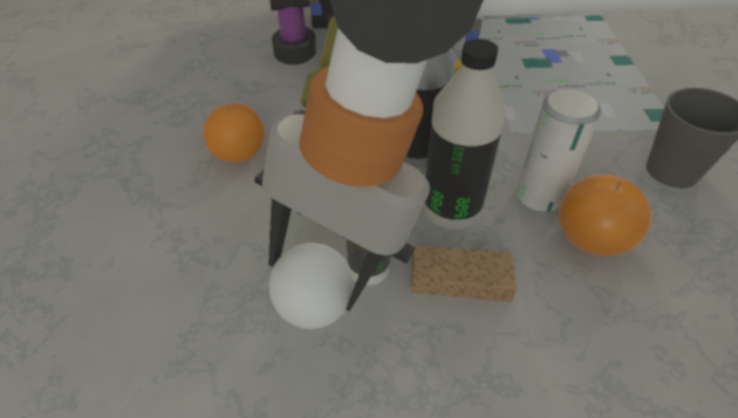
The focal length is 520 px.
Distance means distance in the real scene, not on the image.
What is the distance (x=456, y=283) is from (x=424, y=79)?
0.21 meters

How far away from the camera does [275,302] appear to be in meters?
0.39

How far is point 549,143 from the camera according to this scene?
52.2cm

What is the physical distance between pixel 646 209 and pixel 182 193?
0.50 m

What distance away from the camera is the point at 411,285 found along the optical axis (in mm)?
513

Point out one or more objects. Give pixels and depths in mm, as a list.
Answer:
- ball [311, 286]: 376 mm
- cup [690, 144]: 568 mm
- bottle [464, 138]: 481 mm
- can [557, 148]: 522 mm

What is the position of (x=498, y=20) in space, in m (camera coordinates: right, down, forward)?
(0.217, -0.319, 0.878)

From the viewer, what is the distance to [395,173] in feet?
0.99

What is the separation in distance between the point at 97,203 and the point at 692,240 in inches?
26.30

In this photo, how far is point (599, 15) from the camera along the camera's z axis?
88.4 centimetres

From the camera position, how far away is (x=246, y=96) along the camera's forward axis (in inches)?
29.17

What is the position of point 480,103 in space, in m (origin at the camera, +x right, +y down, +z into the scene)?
(0.098, -0.094, 0.463)

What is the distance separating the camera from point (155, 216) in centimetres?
58.8

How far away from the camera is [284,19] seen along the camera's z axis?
75.0 centimetres

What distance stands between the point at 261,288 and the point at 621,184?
36.9 cm
